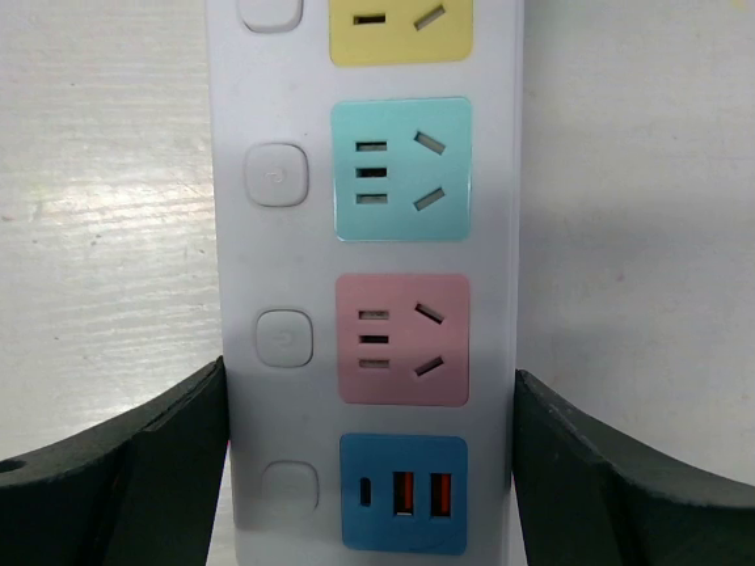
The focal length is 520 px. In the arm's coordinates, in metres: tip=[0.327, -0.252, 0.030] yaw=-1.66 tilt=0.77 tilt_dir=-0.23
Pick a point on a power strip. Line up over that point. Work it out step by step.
Power strip: pixel (366, 114)
Where the gripper would land: (374, 378)
Error right in the image ≈ -0.005 m
Error up in the image ≈ 0.067 m
Image right, in the arm's axes = (cos(yaw), sin(yaw)) = (cos(-1.66), sin(-1.66)) = (-0.089, -0.996)
Image up, in the arm's axes = (-sin(yaw), cos(yaw)) = (0.996, -0.089)
Move = error right · image right + error up · image up = -0.005 · (-0.089, -0.996) + 0.067 · (0.996, -0.089) = (0.067, -0.001) m
New position = tip + move = (0.327, -0.252) + (0.067, -0.001) = (0.394, -0.253) m
Length of the move = √(0.067² + (-0.001)²) = 0.067 m
Lined up already (within 0.02 m)? 0.067 ≥ 0.02, so no
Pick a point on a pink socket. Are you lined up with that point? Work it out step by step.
Pink socket: pixel (404, 324)
Where the gripper would land: (374, 378)
Error right in the image ≈ 0.004 m
Error up in the image ≈ 0.019 m
Image right, in the arm's axes = (cos(yaw), sin(yaw)) = (cos(-1.66), sin(-1.66)) = (-0.089, -0.996)
Image up, in the arm's axes = (-sin(yaw), cos(yaw)) = (0.996, -0.089)
Move = error right · image right + error up · image up = 0.004 · (-0.089, -0.996) + 0.019 · (0.996, -0.089) = (0.019, -0.006) m
New position = tip + move = (0.327, -0.252) + (0.019, -0.006) = (0.346, -0.258) m
Length of the move = √(0.019² + (-0.006)²) = 0.01992 m
Lined up (within 0.02 m)? 0.01992 < 0.02, so yes
